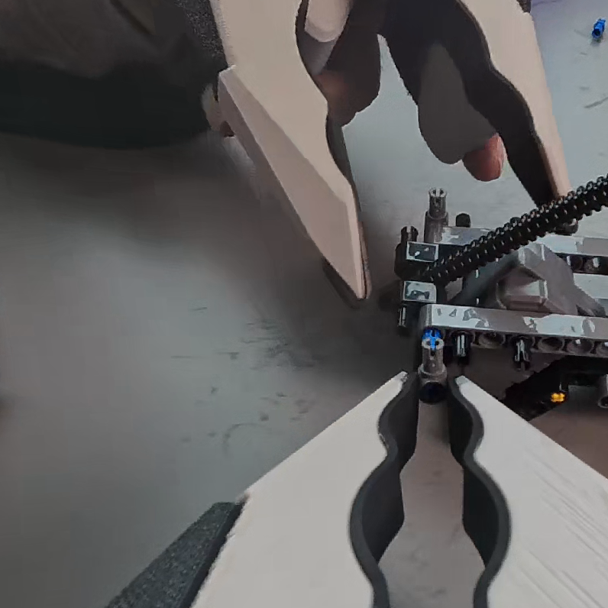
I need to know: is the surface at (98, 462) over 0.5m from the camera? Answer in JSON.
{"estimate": false}

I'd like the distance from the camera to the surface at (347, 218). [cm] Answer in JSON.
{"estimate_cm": 16.7}

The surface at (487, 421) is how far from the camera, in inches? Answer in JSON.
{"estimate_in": 4.3}

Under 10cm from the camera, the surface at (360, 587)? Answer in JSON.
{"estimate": true}

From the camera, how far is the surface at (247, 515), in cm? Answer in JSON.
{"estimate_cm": 9.2}

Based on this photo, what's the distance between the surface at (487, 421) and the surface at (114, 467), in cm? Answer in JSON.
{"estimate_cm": 14.6}

